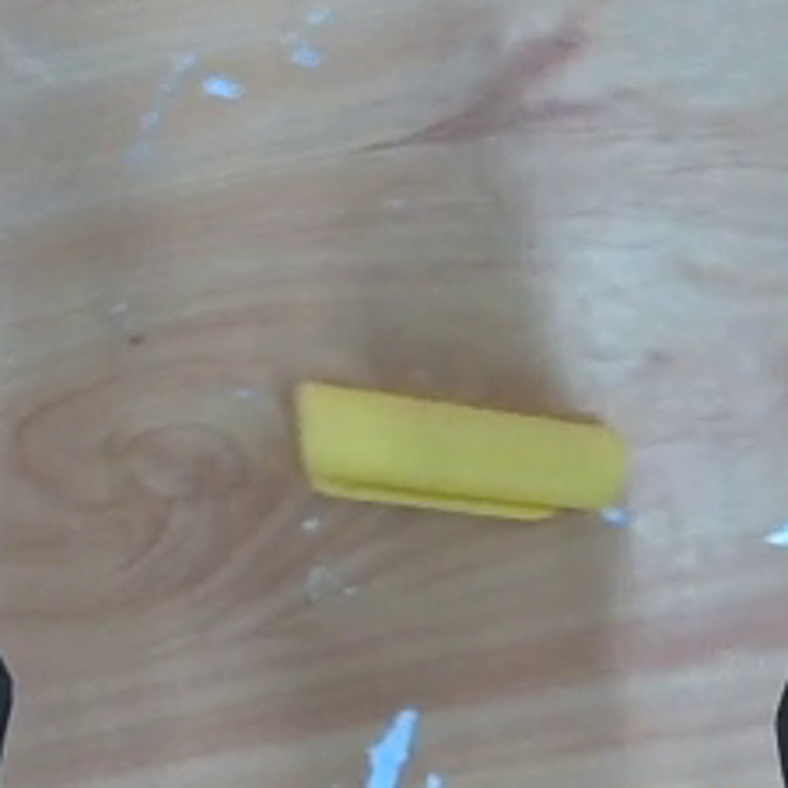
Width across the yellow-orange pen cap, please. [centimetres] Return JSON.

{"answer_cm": 1.3}

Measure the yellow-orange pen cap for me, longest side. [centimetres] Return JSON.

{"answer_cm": 4.4}

